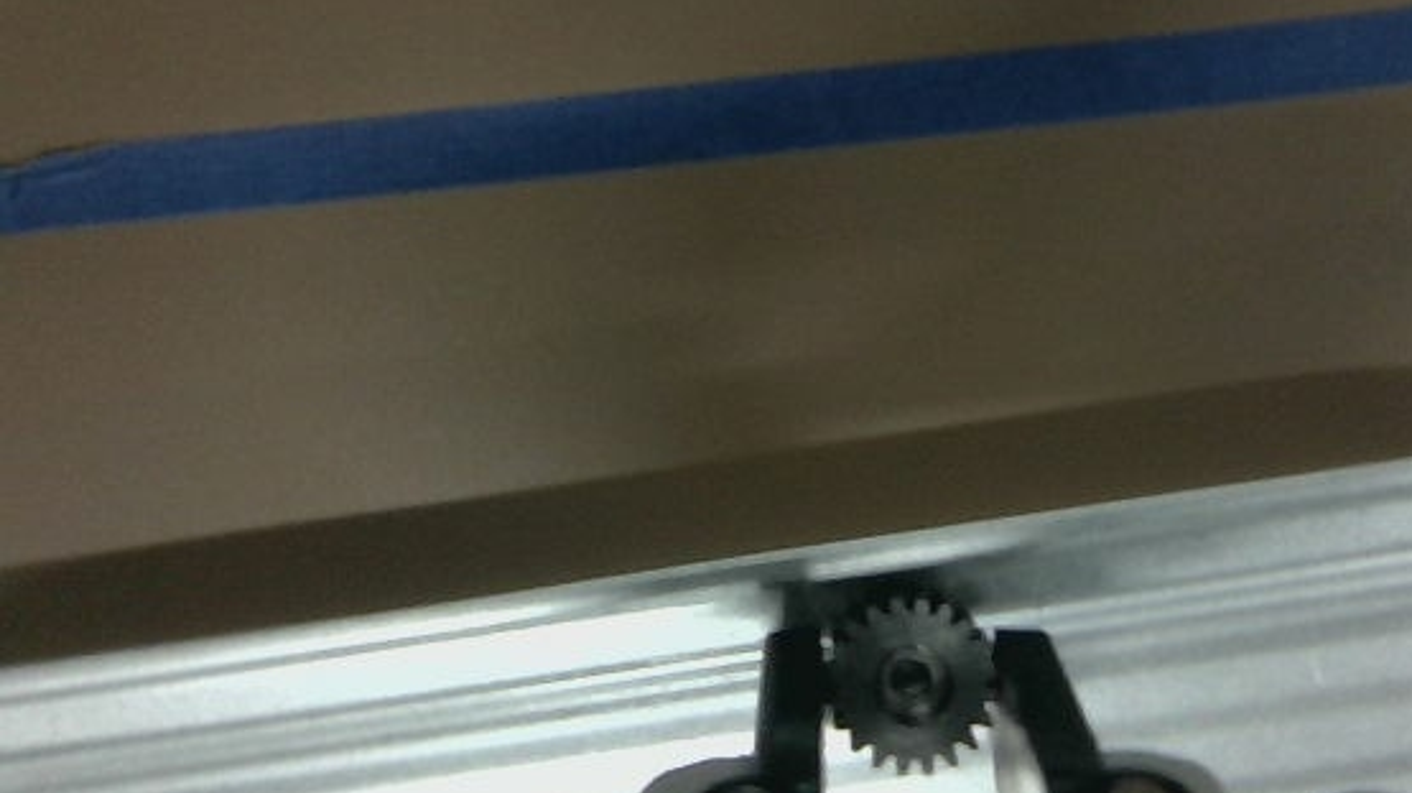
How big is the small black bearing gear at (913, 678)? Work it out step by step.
True size: about 1.9 cm
Edge pixels: (913, 597), (913, 763)
Apparent size = 763 - 597 = 166 px
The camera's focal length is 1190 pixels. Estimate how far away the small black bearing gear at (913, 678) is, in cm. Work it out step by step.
Distance = focal length * true size / apparent size = 1190 * 1.9 / 166 = 13.6 cm
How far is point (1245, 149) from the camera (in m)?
0.155
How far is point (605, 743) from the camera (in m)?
0.155
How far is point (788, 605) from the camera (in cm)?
15.3
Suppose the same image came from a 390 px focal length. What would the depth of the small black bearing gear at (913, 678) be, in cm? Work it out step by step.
Distance = focal length * true size / apparent size = 390 * 1.9 / 166 = 4.5 cm
